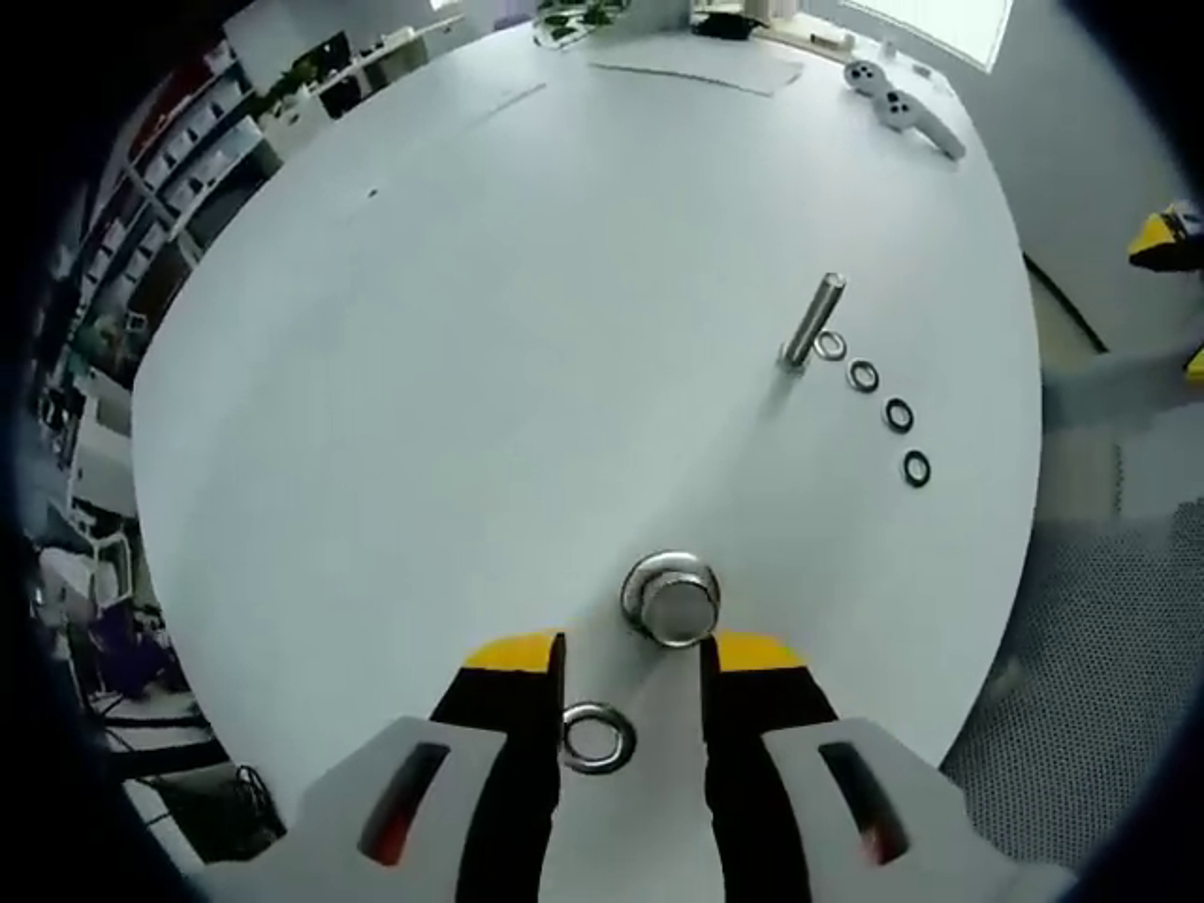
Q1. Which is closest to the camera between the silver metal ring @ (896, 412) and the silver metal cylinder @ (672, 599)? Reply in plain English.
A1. That's the silver metal cylinder.

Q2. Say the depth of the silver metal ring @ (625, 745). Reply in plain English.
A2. 137 mm, roughly.

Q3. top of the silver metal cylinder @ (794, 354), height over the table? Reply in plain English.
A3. Its top is 61 mm up.

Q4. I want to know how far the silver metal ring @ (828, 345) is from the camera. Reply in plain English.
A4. It's 185 mm away.

